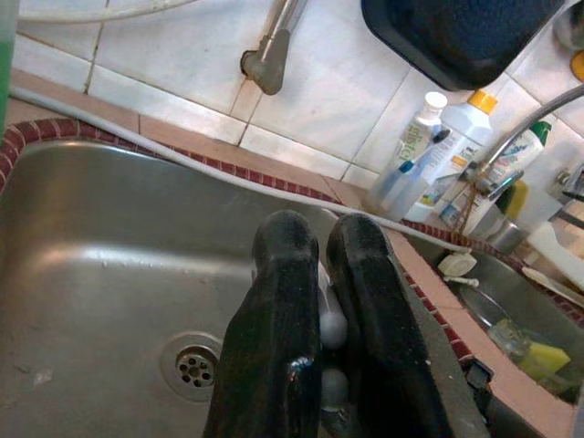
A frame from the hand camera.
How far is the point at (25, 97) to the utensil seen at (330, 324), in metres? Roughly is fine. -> Close to 0.38 m.
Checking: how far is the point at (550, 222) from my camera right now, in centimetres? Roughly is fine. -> Its depth is about 78 cm.
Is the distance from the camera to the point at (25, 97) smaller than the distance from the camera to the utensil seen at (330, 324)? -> Nope
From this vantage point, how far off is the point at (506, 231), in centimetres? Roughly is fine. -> Close to 76 cm.
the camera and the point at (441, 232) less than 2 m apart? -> Yep
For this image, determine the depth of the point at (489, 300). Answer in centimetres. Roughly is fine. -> Roughly 77 cm from the viewpoint.
